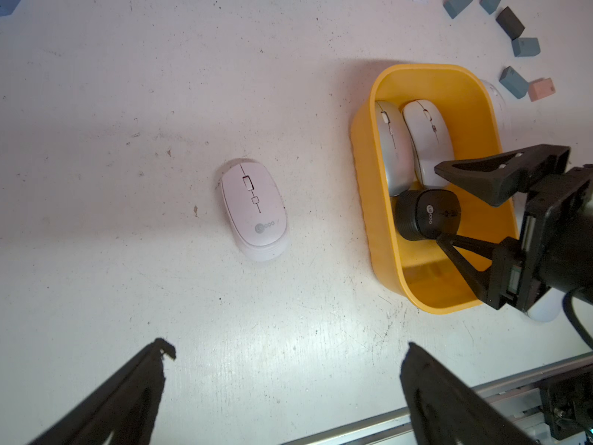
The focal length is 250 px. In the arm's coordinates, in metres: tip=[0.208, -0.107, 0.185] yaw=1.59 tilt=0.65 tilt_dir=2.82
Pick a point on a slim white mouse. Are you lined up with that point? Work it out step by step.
Slim white mouse: pixel (249, 190)
Where the gripper would land if lowered straight down: (240, 293)
Error right in the picture: about 0.005 m
Error up in the picture: about 0.099 m
Picture right, in the arm's axes = (cos(yaw), sin(yaw)) = (cos(1.59), sin(1.59)) = (-0.019, 1.000)
Picture up, in the arm's axes = (-sin(yaw), cos(yaw)) = (-1.000, -0.019)
Move = error right * picture right + error up * picture up = 0.005 * (-0.019, 1.000) + 0.099 * (-1.000, -0.019) = (-0.099, 0.003) m
Goal = tip + move = (0.208, -0.107) + (-0.099, 0.003) = (0.109, -0.104) m
Distance to move = sqrt((-0.099)^2 + 0.003^2) = 0.099 m
Lined up (within 0.02 m)? 0.099 >= 0.02, so no
